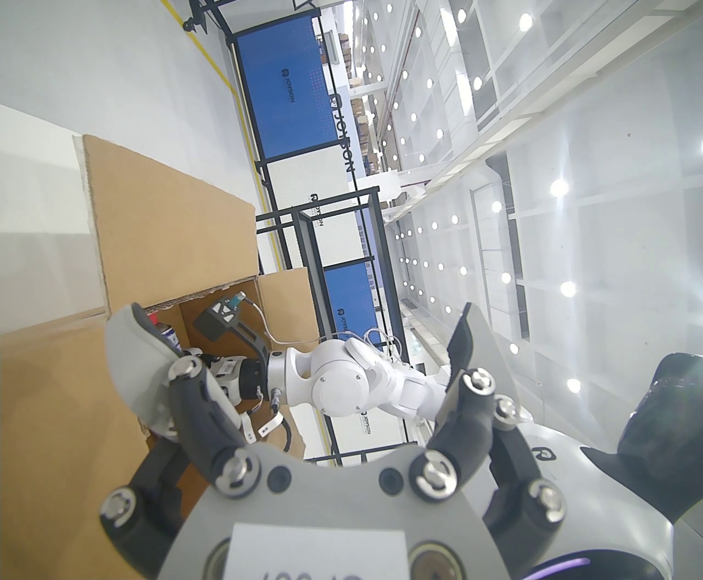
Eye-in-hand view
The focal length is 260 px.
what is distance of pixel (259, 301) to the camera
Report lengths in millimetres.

461 mm.

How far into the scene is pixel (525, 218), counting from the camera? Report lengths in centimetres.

409.6 cm.

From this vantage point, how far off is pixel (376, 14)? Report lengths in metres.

4.590 m.

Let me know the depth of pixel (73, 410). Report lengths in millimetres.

143 mm.

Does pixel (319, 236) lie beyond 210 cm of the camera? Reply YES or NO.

YES.

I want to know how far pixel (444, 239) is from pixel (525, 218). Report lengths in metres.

2.108 m.

